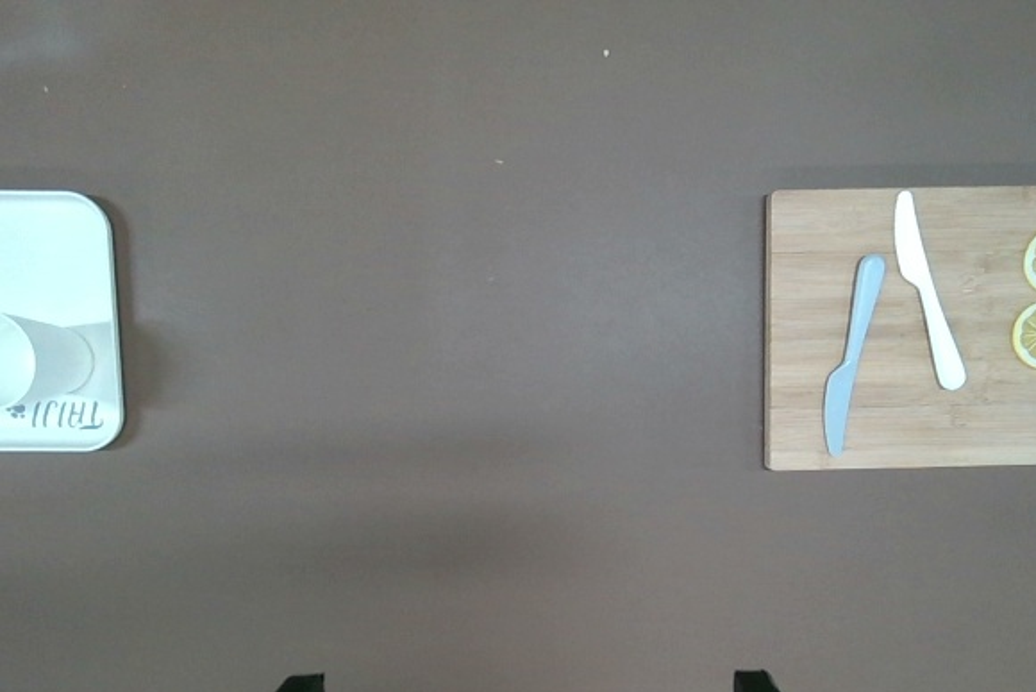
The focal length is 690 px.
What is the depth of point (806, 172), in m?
0.592
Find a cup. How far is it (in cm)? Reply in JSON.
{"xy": [45, 358], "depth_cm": 58.2}
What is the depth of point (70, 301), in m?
0.593
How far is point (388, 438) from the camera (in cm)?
61.1
